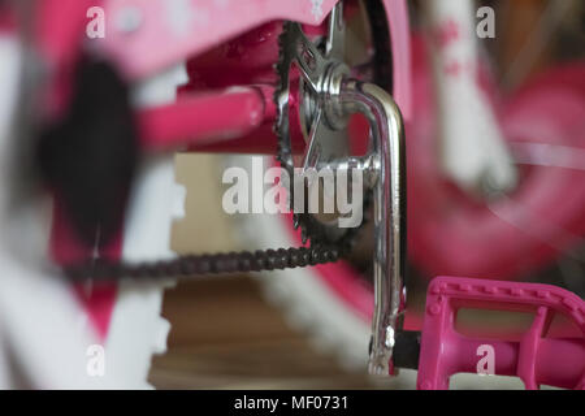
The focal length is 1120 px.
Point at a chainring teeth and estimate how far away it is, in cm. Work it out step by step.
Pixel: (285, 151)
Edges: (282, 26), (321, 242)
Apparent span = √((321 − 282)² + (242 − 26)²) = 219 px
Physical span ≈ 11.0 cm
Distance = focal length × physical span / apparent span = 1120 × 11.0 / 219 = 56.3 cm
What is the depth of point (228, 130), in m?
0.545
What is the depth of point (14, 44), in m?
0.451
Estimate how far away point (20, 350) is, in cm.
48.5
